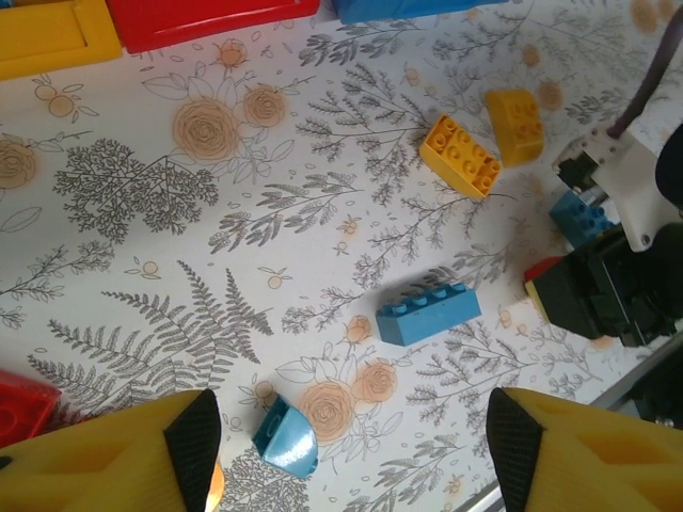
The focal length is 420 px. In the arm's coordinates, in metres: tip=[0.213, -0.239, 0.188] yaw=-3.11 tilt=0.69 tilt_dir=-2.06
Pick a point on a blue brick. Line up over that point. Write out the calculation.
Blue brick: at (427, 313)
Spot straight below the gripper: (242, 348)
Error right in the image ≈ 0.112 m
Error up in the image ≈ 0.019 m
Image right, in the arm's axes = (cos(yaw), sin(yaw)) = (cos(-3.11), sin(-3.11)) = (-1.000, -0.032)
Image up, in the arm's axes = (-sin(yaw), cos(yaw)) = (0.032, -1.000)
Move = error right * image right + error up * image up = 0.112 * (-1.000, -0.032) + 0.019 * (0.032, -1.000) = (-0.111, -0.023) m
Target = tip + move = (0.213, -0.239) + (-0.111, -0.023) = (0.102, -0.262) m
Distance to move = sqrt((-0.111)^2 + (-0.023)^2) = 0.113 m
Lined up before moving (within 0.02 m)? 0.113 >= 0.02, so no
